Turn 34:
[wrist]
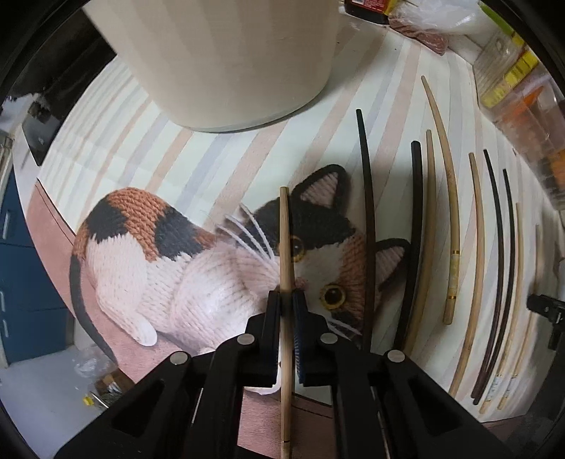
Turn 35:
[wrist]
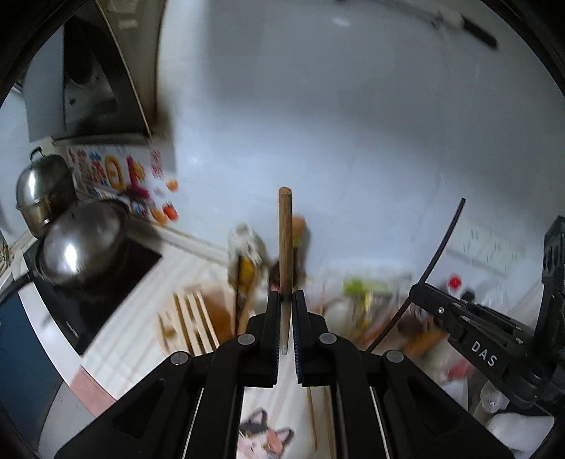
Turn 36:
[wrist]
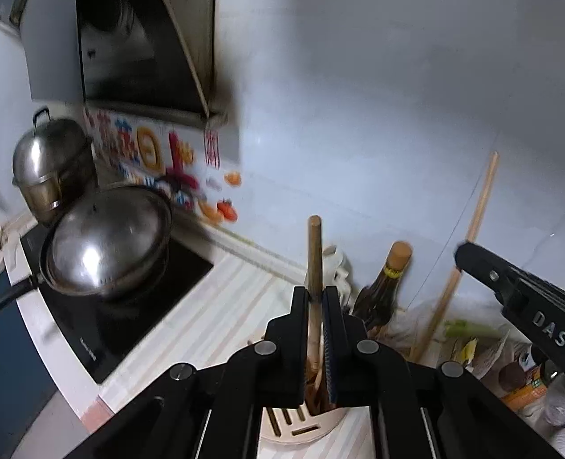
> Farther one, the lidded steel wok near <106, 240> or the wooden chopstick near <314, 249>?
The lidded steel wok
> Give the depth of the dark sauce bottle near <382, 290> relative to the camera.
Approx. 0.418 m
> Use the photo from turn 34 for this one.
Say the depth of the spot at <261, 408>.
Approx. 0.119 m
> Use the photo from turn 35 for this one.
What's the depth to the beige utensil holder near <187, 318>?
Approx. 0.256 m
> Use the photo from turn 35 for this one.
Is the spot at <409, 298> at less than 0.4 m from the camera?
Yes
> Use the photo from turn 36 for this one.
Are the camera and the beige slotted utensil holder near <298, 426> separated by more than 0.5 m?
No
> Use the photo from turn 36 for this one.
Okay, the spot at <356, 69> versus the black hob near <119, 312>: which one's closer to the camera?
The spot at <356, 69>
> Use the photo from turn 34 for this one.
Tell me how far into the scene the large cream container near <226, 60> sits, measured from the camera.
Approx. 0.075 m
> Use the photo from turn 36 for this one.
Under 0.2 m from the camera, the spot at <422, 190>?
No
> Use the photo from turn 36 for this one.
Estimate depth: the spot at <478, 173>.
Approx. 0.287 m
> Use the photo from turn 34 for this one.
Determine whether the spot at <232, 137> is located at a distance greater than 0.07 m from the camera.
Yes
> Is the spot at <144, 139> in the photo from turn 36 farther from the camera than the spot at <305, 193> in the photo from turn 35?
Yes
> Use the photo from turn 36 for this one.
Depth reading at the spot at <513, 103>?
Approx. 0.210 m
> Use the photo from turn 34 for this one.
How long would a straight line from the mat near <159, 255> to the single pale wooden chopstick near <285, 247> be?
Approx. 0.089 m
